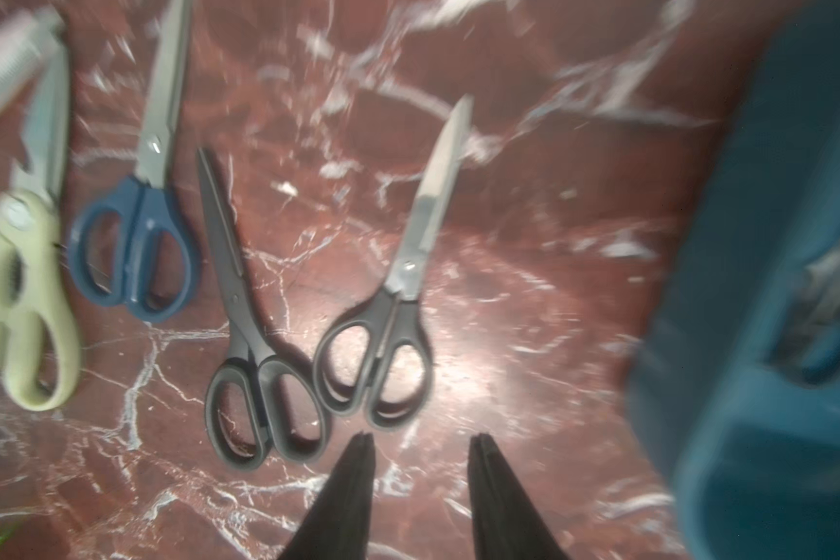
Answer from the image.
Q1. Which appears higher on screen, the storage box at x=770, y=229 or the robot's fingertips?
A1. the storage box at x=770, y=229

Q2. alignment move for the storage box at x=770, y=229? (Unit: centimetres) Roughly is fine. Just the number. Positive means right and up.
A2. [+12, +5]

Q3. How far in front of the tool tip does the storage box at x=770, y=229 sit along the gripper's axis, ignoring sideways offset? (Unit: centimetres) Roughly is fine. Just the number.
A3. 4

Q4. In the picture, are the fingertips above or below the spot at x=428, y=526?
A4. above

